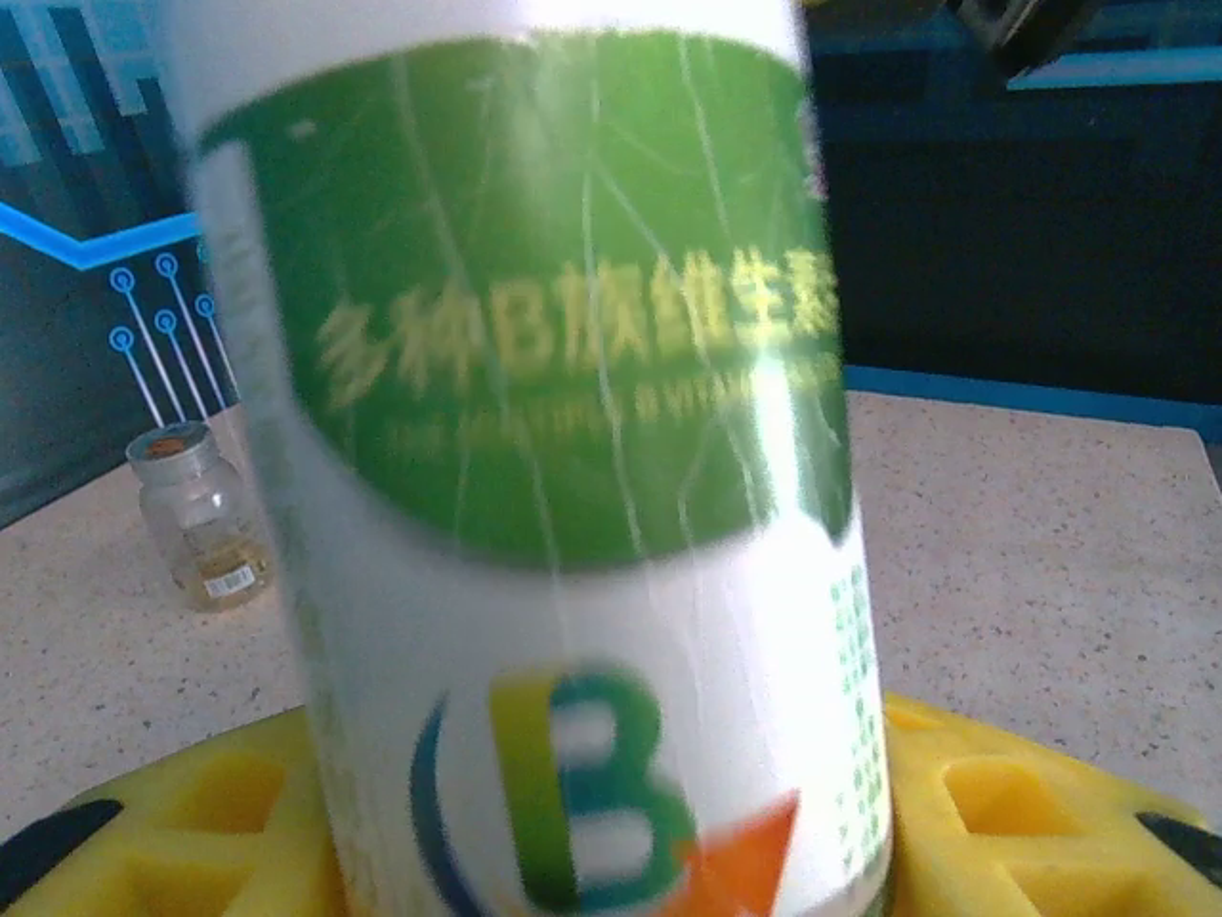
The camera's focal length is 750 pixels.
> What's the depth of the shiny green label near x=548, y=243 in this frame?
about 4cm
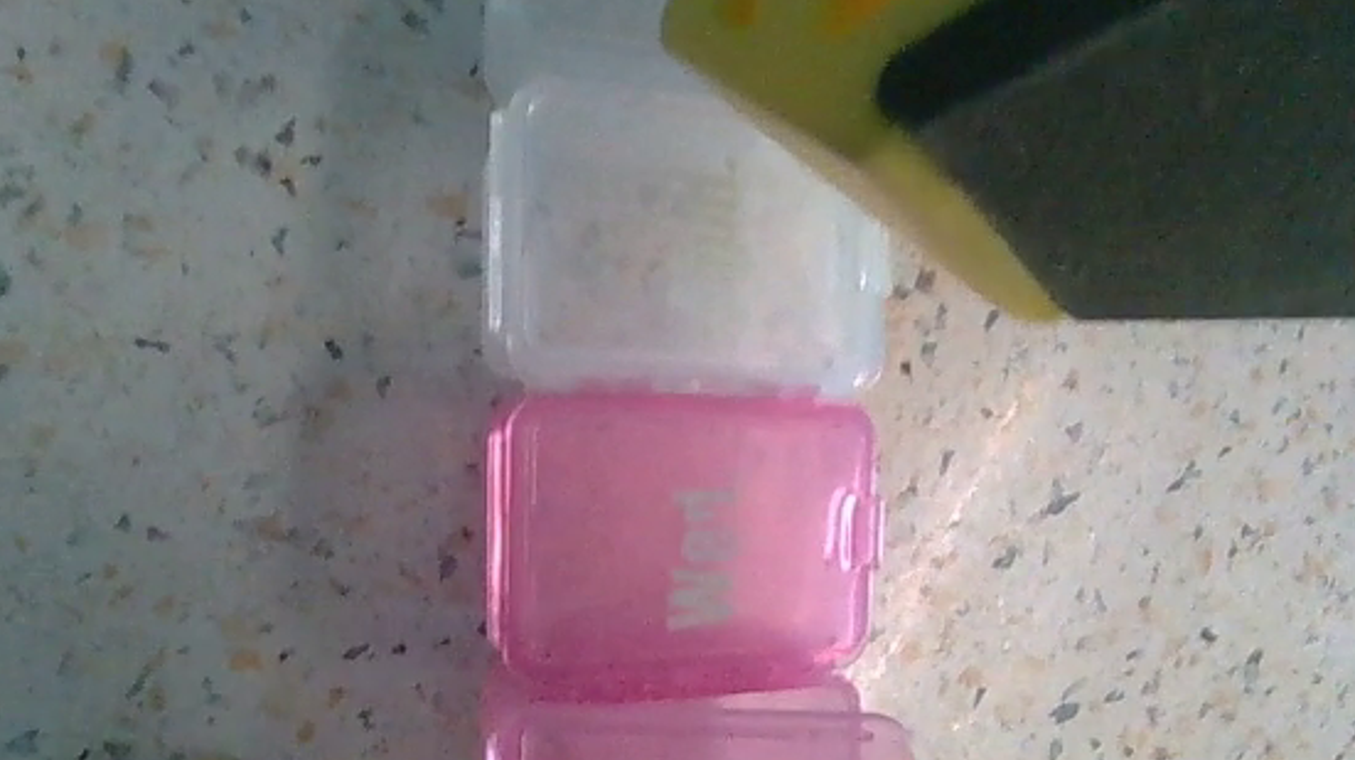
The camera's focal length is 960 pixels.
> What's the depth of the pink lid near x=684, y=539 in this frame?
about 10cm
